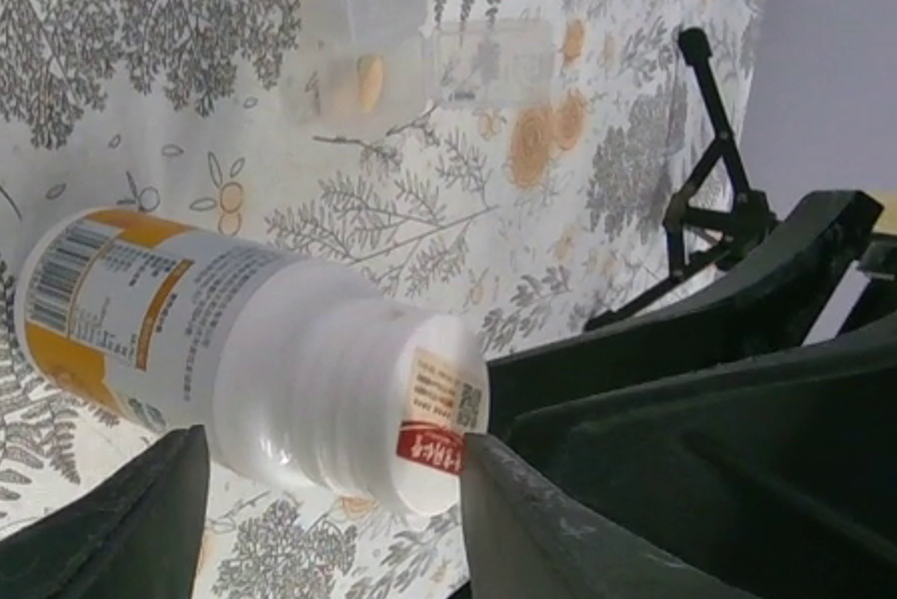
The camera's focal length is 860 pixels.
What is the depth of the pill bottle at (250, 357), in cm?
17.7
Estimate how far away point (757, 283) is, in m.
0.216
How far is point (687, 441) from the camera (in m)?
0.164
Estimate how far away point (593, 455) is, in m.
0.163
